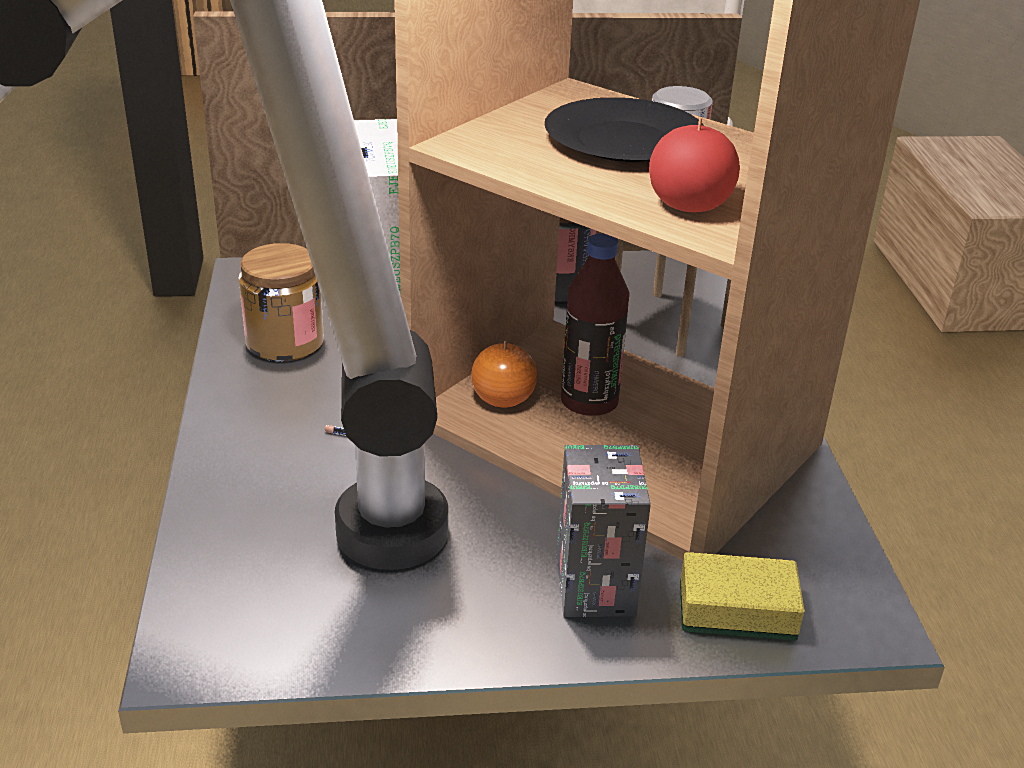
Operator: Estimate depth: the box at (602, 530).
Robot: Roughly 0.99 m.
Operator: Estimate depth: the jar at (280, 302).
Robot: Roughly 1.31 m.
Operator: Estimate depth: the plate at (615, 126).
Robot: Roughly 1.15 m.
